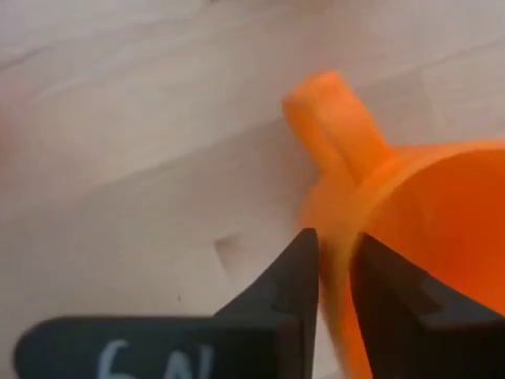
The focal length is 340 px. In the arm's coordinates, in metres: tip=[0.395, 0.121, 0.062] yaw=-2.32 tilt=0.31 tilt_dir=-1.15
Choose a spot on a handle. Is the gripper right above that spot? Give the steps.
Handle: pixel (324, 116)
Going straight down, the gripper lands at: (326, 247)
Gap right in the picture ≈ -0.001 m
Gap up in the picture ≈ 0.042 m
Picture right, in the arm's axes = (cos(yaw), sin(yaw)) = (cos(-2.32), sin(-2.32)) = (-0.681, -0.732)
Picture up, in the arm's axes = (-sin(yaw), cos(yaw)) = (0.732, -0.681)
Move = gap right * picture right + gap up * picture up = -0.001 * (-0.681, -0.732) + 0.042 * (0.732, -0.681) = (0.031, -0.028) m
Goal = tip + move = (0.395, 0.121) + (0.031, -0.028) = (0.426, 0.093) m
Distance to move = sqrt(0.031^2 + (-0.028)^2) = 0.042 m
Lined up (within 0.02 m)? 0.042 >= 0.02, so no
